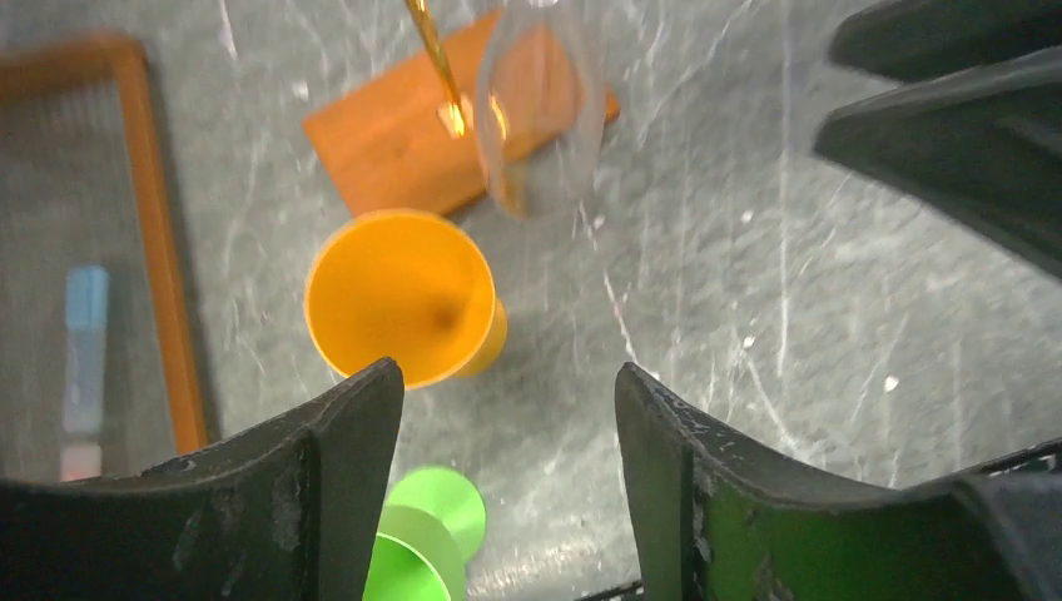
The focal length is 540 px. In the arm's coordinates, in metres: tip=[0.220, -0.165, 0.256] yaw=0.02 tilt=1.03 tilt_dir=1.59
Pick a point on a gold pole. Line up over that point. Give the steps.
Gold pole: at (440, 59)
Spot straight below the gripper: (523, 376)
Error right in the picture ≈ -0.052 m
Error up in the picture ≈ 0.192 m
Picture right, in the arm's axes = (cos(yaw), sin(yaw)) = (cos(0.02), sin(0.02)) = (1.000, 0.020)
Picture up, in the arm's axes = (-sin(yaw), cos(yaw)) = (-0.020, 1.000)
Move = error right · picture right + error up · picture up = -0.052 · (1.000, 0.020) + 0.192 · (-0.020, 1.000) = (-0.056, 0.191) m
Goal = tip + move = (0.220, -0.165) + (-0.056, 0.191) = (0.164, 0.026) m
Distance to move = √((-0.056)² + 0.191²) = 0.199 m
Lined up already (within 0.02 m)? 0.199 ≥ 0.02, so no
